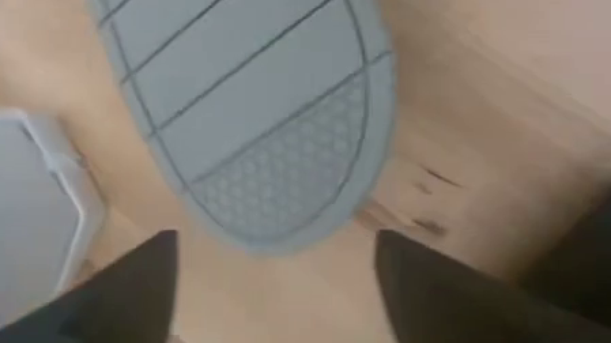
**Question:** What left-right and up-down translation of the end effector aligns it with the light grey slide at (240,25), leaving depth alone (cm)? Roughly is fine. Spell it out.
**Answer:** Left by one centimetre, then up by five centimetres.

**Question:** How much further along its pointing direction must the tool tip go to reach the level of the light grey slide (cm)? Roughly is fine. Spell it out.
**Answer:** Seven centimetres.

